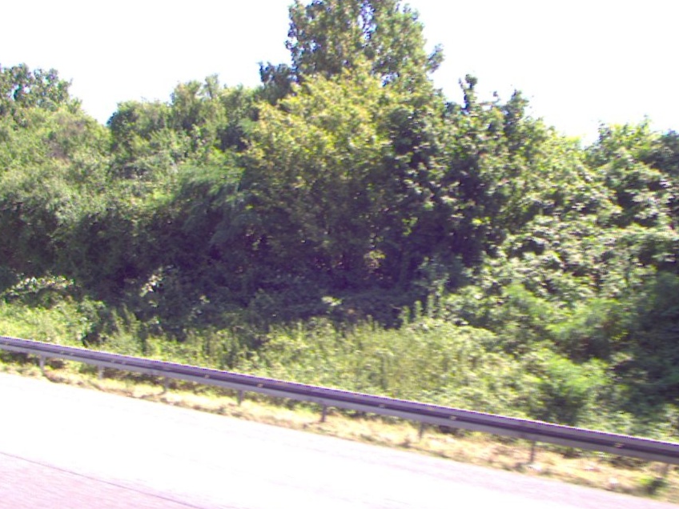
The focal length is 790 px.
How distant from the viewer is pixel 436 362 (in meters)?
16.9

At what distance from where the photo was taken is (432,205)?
65.4 feet

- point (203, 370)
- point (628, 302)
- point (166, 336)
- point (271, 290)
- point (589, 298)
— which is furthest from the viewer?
point (271, 290)

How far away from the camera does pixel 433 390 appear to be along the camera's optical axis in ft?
53.1

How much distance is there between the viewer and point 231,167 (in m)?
23.1

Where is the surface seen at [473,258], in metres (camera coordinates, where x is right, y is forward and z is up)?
(3.79, 22.57, -0.13)

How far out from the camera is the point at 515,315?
61.9 feet

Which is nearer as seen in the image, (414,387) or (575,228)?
(414,387)

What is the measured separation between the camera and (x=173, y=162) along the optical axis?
27.9 m

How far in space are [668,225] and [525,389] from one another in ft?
28.4

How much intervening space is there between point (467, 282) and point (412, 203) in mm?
2410

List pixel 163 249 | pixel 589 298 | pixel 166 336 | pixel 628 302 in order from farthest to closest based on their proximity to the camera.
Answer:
pixel 163 249 > pixel 166 336 > pixel 589 298 > pixel 628 302

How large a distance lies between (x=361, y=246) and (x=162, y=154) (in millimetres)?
9182

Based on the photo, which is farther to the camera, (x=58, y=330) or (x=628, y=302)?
(x=58, y=330)

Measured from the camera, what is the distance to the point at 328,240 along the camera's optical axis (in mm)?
20722

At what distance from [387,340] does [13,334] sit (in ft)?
36.1

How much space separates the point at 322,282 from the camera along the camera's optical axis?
22053mm

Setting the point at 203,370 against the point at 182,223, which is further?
the point at 182,223

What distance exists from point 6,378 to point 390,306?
9.16 metres

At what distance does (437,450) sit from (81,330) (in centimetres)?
1214

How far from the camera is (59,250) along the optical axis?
27009mm

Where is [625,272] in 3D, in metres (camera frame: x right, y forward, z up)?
(6.90, 19.27, -0.45)

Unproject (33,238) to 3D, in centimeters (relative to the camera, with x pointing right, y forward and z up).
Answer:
(-1064, 2748, 52)
